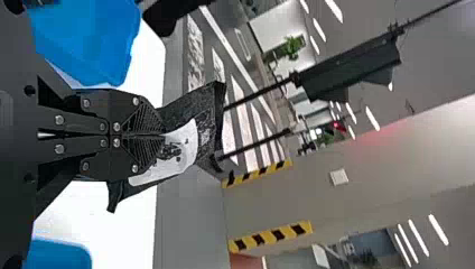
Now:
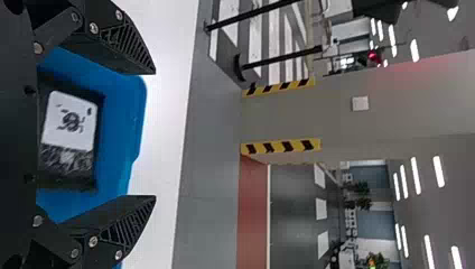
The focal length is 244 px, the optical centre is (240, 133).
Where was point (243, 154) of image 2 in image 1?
[233, 251]
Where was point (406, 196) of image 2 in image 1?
[416, 260]
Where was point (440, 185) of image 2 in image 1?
[445, 243]
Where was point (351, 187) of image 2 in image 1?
[356, 259]
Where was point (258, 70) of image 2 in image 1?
[234, 158]
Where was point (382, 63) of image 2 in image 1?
[348, 131]
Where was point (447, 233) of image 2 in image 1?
out of view
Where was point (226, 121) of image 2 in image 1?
[209, 218]
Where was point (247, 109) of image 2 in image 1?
[229, 200]
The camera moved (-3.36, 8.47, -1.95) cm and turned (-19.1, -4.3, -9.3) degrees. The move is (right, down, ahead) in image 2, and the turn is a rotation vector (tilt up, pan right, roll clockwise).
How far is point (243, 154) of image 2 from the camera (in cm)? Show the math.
Match in image 1: (233, 251)
Lens distortion: small
Corrected for the turn = (233, 251) rotated by (19.1, 4.3, 9.3) degrees = (240, 161)
Disparity in y = 161 - 154 = 7 px, too small to triangulate
Estimated depth ≈ 250.3 cm
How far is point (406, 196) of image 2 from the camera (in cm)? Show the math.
Match in image 1: (416, 260)
Lens distortion: small
Corrected for the turn = (416, 260) rotated by (19.1, 4.3, 9.3) degrees = (406, 198)
Disparity in y = 198 - 196 = 2 px, too small to triangulate
Estimated depth ≈ 686.0 cm
